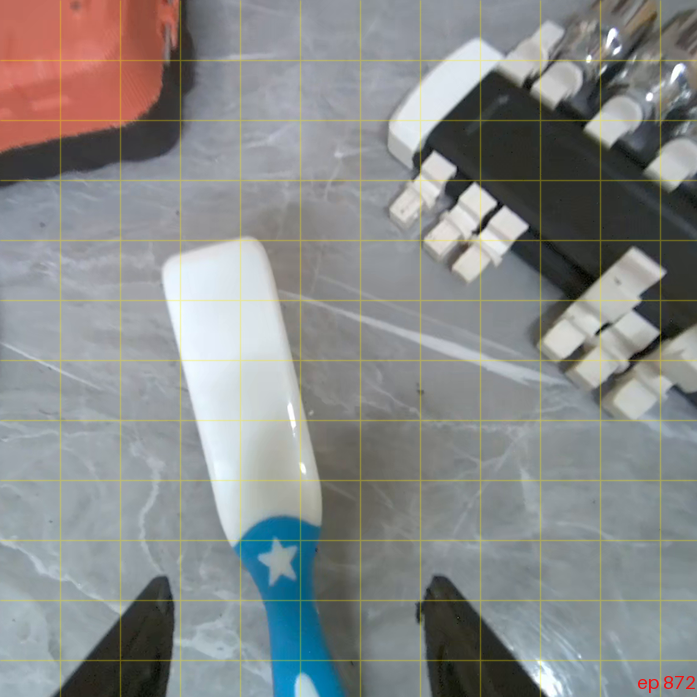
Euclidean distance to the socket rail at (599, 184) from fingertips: 16.1 cm
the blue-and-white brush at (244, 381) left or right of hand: left
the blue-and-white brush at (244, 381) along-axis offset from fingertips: 4.9 cm
